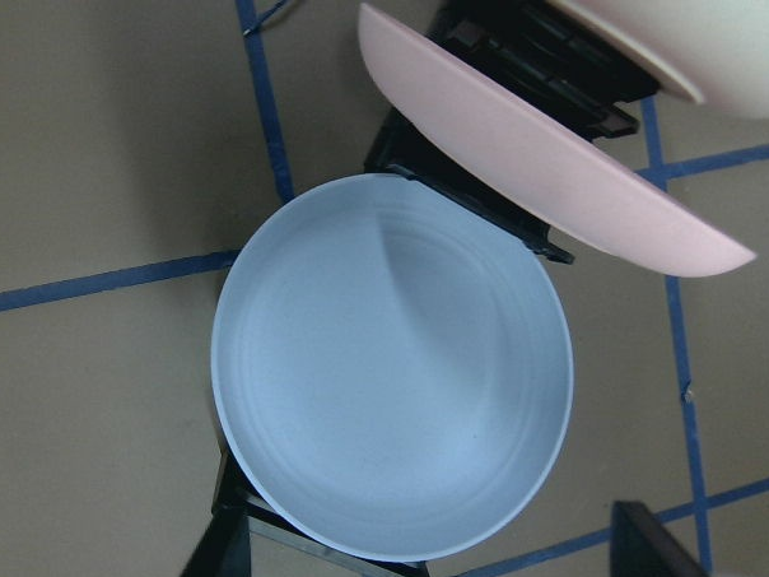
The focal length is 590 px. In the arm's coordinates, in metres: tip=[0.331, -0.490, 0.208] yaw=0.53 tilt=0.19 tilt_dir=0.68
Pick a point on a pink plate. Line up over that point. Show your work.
Pink plate: at (541, 153)
Where the gripper would land: (343, 383)
Offset right in the image ≈ 0.046 m
Offset up in the image ≈ 0.102 m
Image right, in the arm's axes = (cos(yaw), sin(yaw)) = (cos(0.53), sin(0.53)) = (0.863, 0.506)
Image up, in the arm's axes = (-sin(yaw), cos(yaw)) = (-0.506, 0.863)
Move = offset right * image right + offset up * image up = 0.046 * (0.863, 0.506) + 0.102 * (-0.506, 0.863) = (-0.012, 0.111) m
New position = tip + move = (0.331, -0.490) + (-0.012, 0.111) = (0.319, -0.379) m
Length of the move = sqrt((-0.012)^2 + 0.111^2) = 0.112 m
Lined up before the move (within 0.02 m)? 0.112 >= 0.02, so no
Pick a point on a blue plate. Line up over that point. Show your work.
Blue plate: at (387, 370)
Where the gripper would land: (343, 383)
Offset right in the image ≈ 0.025 m
Offset up in the image ≈ 0.006 m
Image right, in the arm's axes = (cos(yaw), sin(yaw)) = (cos(0.53), sin(0.53)) = (0.863, 0.506)
Image up, in the arm's axes = (-sin(yaw), cos(yaw)) = (-0.506, 0.863)
Move = offset right * image right + offset up * image up = 0.025 * (0.863, 0.506) + 0.006 * (-0.506, 0.863) = (0.019, 0.018) m
New position = tip + move = (0.331, -0.490) + (0.019, 0.018) = (0.350, -0.472) m
Length of the move = sqrt(0.019^2 + 0.018^2) = 0.026 m
Lined up before the move (within 0.02 m)? 0.026 >= 0.02, so no
